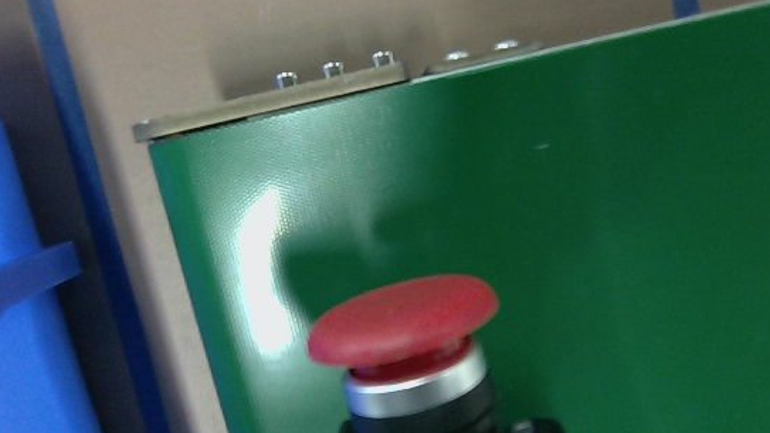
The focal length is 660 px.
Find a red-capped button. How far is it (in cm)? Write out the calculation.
Location: (409, 318)
Endpoints: (311, 336), (496, 308)
Size in pixels = √((496 − 311)² + (336 − 308)²) = 187 px
True size ≈ 4.2 cm
Depth = focal length × true size ÷ size in pixels = 660 × 4.2 ÷ 187 = 14.8 cm
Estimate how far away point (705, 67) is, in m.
0.186
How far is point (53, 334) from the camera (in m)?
0.249
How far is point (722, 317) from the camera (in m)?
0.198
